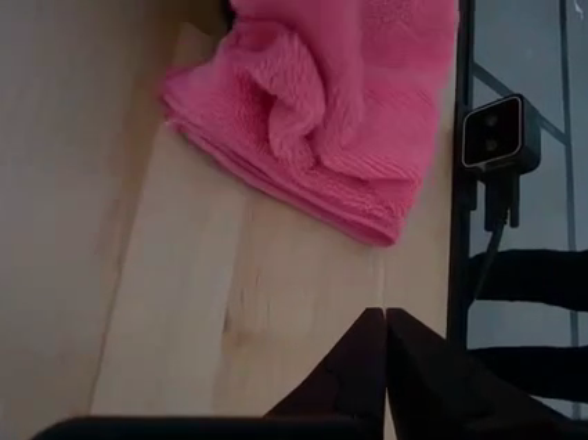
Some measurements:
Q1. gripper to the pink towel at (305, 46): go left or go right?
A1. left

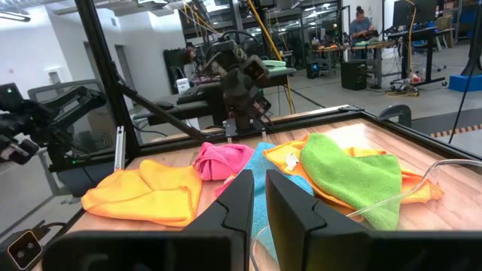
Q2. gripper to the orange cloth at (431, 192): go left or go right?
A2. right

